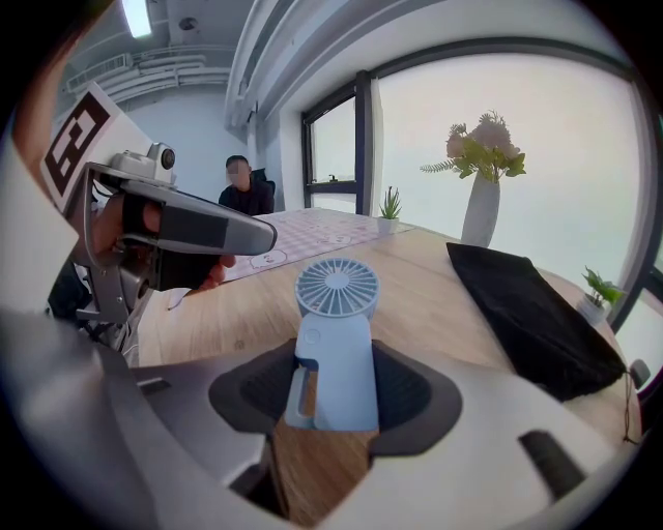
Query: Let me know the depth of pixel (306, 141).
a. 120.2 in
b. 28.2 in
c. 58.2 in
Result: c. 58.2 in
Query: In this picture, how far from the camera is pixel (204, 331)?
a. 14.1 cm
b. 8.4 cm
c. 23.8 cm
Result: a. 14.1 cm
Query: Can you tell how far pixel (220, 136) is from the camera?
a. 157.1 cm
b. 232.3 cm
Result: a. 157.1 cm
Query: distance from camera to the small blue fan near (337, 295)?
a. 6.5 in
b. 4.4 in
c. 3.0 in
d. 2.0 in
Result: b. 4.4 in
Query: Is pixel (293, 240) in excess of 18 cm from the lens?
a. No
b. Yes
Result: b. Yes
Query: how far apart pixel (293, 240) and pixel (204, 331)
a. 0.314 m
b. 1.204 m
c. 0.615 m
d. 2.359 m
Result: a. 0.314 m
